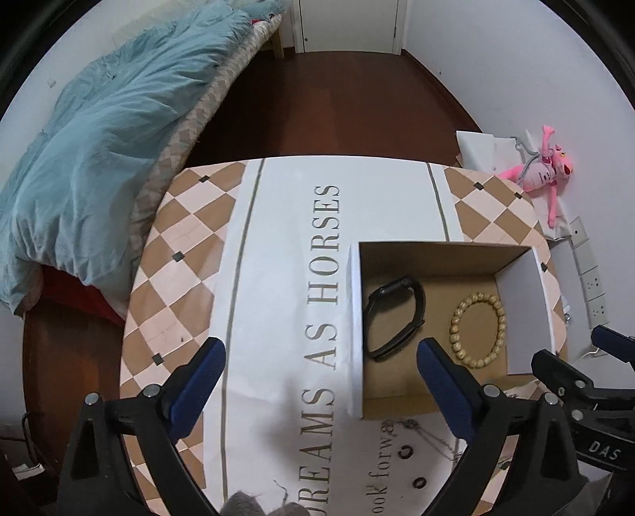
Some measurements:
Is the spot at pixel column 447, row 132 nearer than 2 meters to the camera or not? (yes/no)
yes
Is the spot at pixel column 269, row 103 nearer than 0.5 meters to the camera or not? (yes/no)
no
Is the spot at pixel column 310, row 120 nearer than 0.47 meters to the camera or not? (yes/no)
no
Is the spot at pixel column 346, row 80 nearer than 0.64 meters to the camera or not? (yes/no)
no
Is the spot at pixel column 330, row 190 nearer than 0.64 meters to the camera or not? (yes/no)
yes
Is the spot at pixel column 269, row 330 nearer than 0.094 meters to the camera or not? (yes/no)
no
